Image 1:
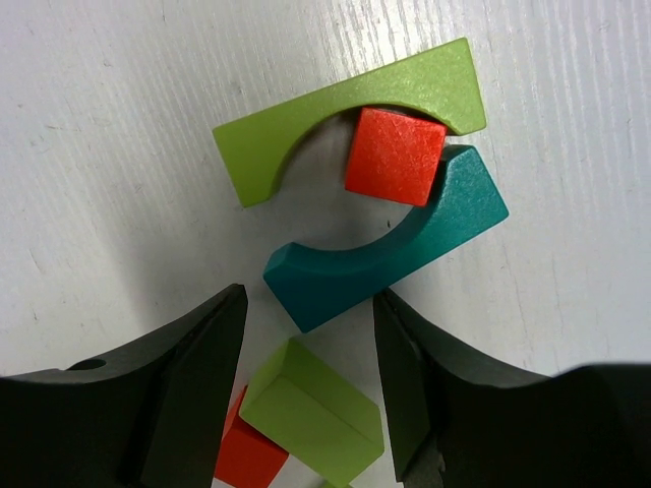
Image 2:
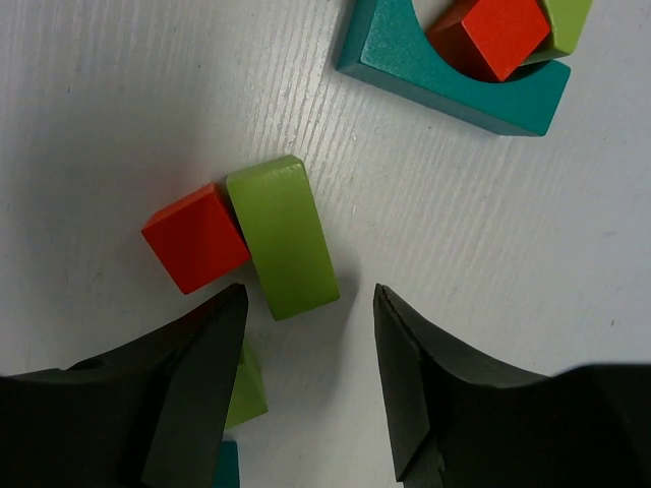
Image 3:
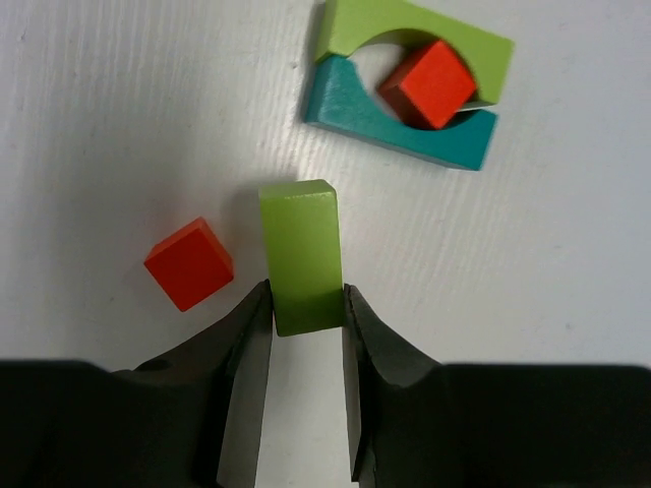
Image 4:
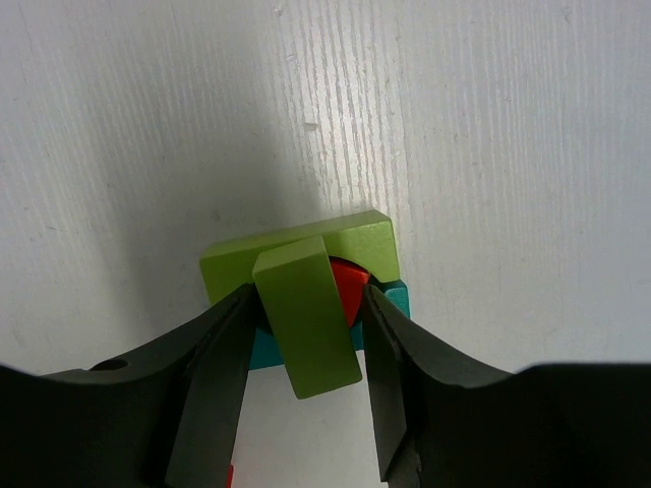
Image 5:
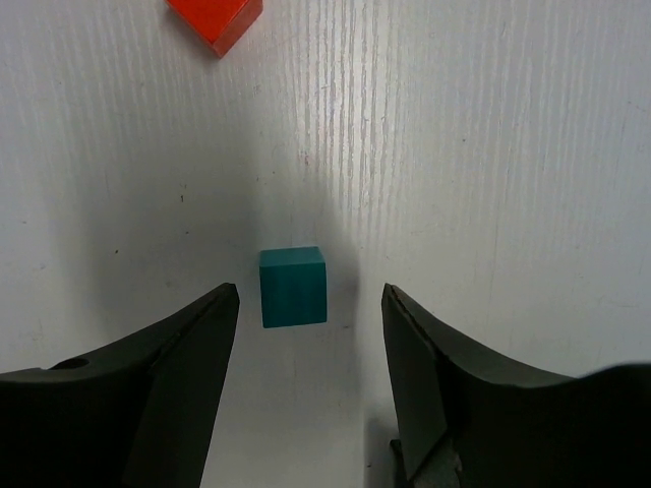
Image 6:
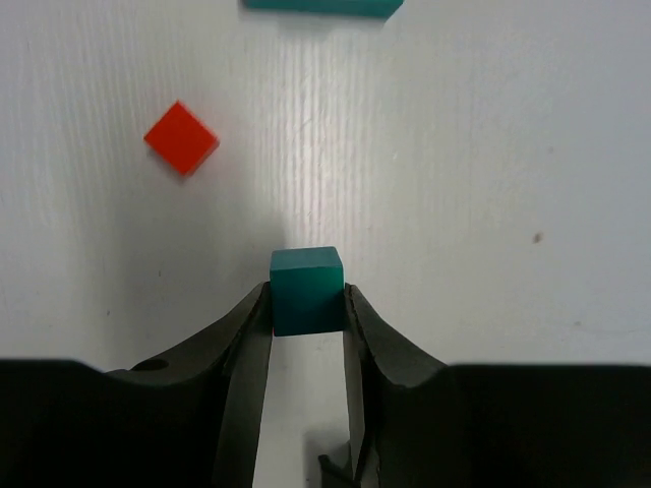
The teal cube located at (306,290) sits 13.8 cm from the camera.
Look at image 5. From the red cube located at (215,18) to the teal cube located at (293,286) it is 9.3 cm.
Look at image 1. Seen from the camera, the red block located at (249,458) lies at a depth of 14.6 cm.
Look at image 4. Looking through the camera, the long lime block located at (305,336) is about 13.7 cm away.
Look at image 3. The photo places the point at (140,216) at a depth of 16.3 cm.
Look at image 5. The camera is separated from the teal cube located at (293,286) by 15.1 cm.
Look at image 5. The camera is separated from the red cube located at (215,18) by 12.4 cm.
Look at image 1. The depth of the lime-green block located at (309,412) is 14.0 cm.
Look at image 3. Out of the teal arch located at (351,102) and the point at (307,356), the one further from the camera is the point at (307,356).
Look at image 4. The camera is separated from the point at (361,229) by 15.3 cm.
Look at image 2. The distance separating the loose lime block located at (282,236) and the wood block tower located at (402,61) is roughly 6.5 cm.
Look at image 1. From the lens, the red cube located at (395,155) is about 11.5 cm away.
